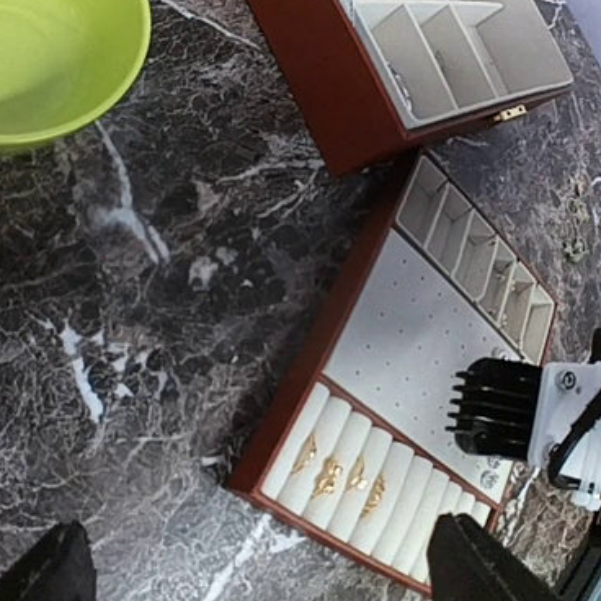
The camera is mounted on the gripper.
Ignoring left-right and up-down, how far ahead of the fingers along the gripper's pointing direction is the green bowl seen at (5, 22)? A rough figure will do. 173 millimetres.
how to center the jaws on the green bowl seen at (5, 22)? left or right, up or down, how much
A rough figure will do. Left by 110 millimetres, up by 92 millimetres.
